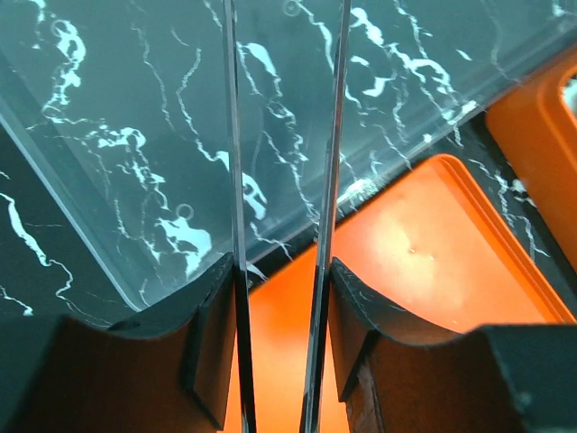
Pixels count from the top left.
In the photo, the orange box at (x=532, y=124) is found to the right of the gripper.
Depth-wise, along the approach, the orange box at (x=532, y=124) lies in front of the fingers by 8.6 centimetres.
